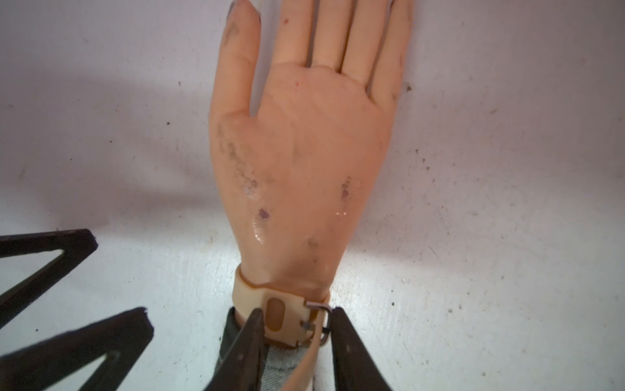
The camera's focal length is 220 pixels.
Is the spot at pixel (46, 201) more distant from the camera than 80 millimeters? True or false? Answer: true
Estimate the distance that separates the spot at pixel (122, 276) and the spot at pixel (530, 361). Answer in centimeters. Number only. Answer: 27.8
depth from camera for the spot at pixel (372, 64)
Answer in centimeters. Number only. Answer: 10.6
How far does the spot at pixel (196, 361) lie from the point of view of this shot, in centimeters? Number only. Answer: 16.7
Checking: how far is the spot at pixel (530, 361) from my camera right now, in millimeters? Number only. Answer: 134
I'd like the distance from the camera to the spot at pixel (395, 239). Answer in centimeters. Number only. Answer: 13.5
